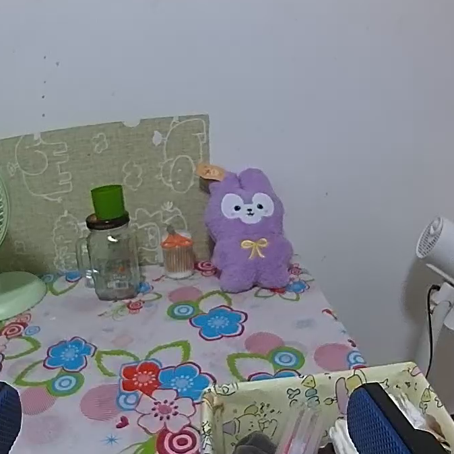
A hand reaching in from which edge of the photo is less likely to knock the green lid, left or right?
right

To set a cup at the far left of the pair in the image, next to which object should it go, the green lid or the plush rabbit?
the green lid

